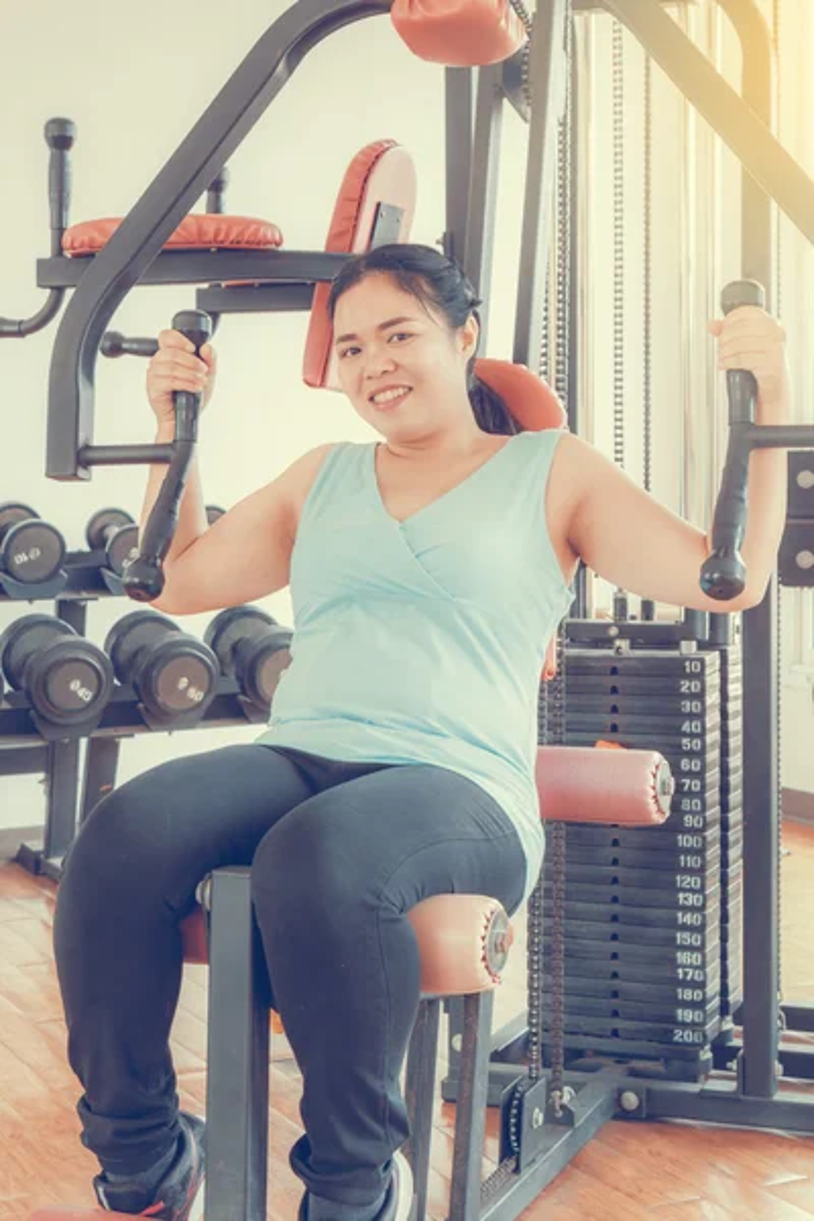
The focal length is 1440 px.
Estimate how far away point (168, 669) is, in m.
3.227
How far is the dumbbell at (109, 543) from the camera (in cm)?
352.9
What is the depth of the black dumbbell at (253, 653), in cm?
343.2
